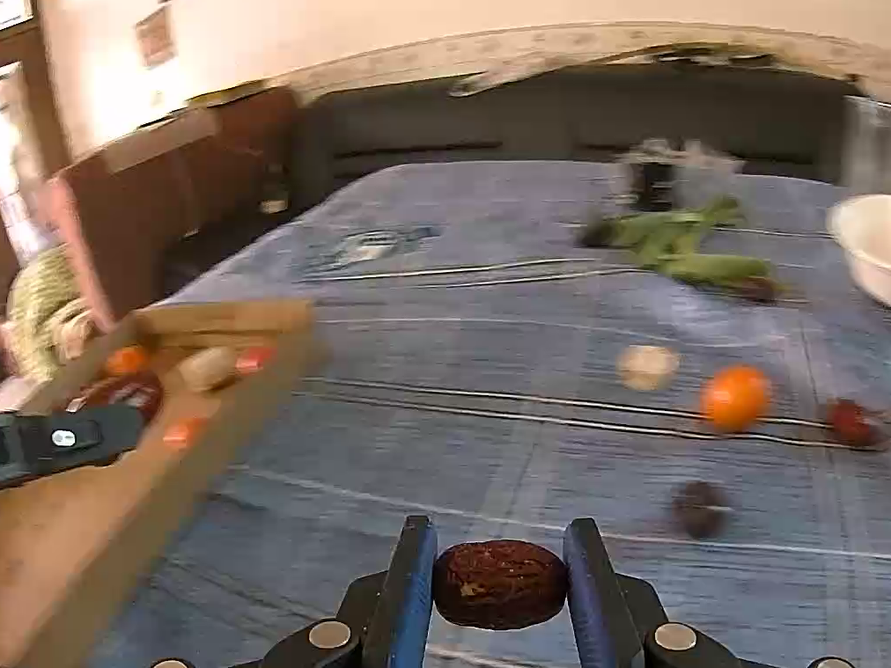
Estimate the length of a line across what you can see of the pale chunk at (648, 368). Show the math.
Real size ≈ 3.5 cm
Opposite edges: (616, 368), (677, 368)
Size in the image = 677 - 616 = 61 px
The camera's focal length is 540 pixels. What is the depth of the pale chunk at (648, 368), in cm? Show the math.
Distance from the camera = focal length × real size / size in the image = 540 × 3.5 / 61 = 31.0 cm
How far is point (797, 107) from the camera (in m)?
1.041
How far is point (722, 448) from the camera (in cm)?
25.4
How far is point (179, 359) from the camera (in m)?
0.384
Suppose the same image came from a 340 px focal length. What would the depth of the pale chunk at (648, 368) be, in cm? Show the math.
Distance from the camera = focal length × real size / size in the image = 340 × 3.5 / 61 = 19.5 cm
